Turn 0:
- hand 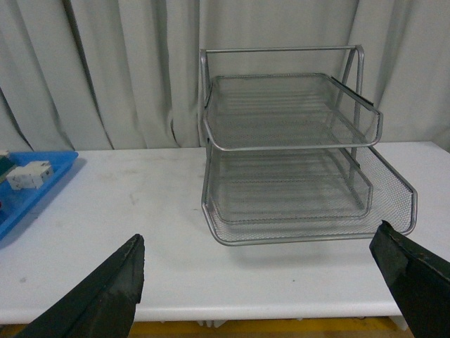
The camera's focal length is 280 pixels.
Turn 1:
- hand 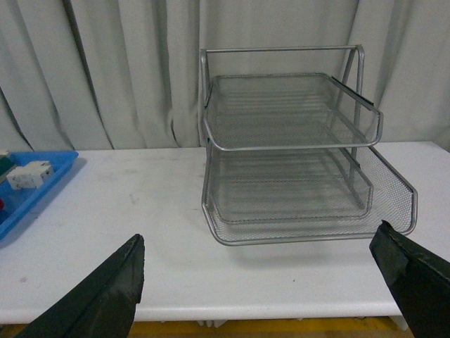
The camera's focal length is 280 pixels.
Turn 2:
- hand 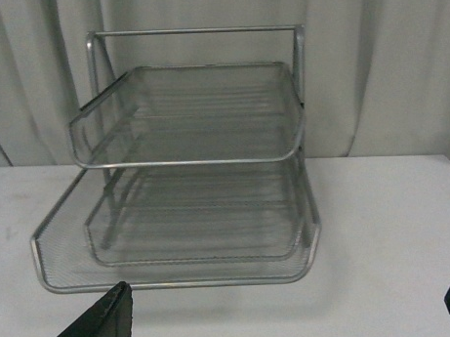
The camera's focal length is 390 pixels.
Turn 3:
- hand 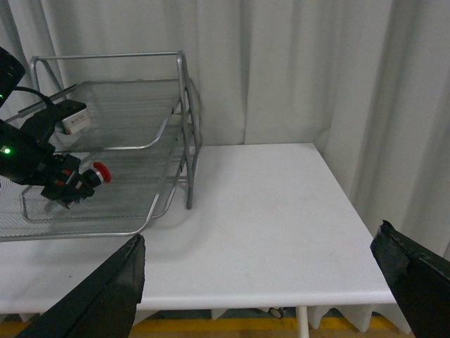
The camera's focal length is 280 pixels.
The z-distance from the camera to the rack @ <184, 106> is 54 cm.
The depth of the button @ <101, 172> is 43 cm.
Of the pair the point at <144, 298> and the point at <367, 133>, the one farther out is the point at <367, 133>.
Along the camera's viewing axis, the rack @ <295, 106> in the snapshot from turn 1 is 71 cm out.
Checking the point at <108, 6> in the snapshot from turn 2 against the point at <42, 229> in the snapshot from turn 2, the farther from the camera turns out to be the point at <108, 6> in the snapshot from turn 2.
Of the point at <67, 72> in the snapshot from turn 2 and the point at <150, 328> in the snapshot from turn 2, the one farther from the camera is the point at <67, 72> in the snapshot from turn 2.
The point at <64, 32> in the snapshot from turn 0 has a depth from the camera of 58 cm.
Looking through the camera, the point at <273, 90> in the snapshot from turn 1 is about 69 cm away.
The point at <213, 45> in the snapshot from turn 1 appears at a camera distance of 61 cm.
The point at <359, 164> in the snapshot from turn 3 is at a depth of 73 cm.
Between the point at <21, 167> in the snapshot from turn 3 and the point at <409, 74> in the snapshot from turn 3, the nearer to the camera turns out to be the point at <21, 167> in the snapshot from turn 3.
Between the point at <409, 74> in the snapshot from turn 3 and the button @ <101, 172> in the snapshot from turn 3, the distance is 68 cm.
